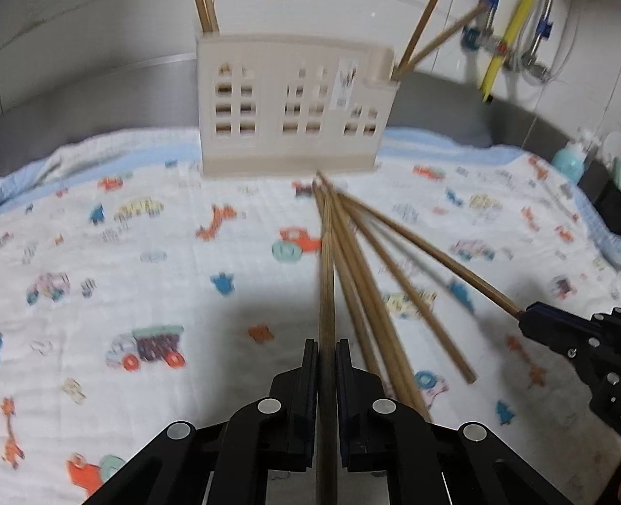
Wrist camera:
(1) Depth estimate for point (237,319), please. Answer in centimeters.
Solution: 17 cm.
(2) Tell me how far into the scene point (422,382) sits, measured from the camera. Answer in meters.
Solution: 0.16 m.
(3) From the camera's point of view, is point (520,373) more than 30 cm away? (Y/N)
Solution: N.
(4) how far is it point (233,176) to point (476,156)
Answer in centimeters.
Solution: 41 cm.
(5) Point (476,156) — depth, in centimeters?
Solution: 44 cm.
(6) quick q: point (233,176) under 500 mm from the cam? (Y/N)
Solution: Y.
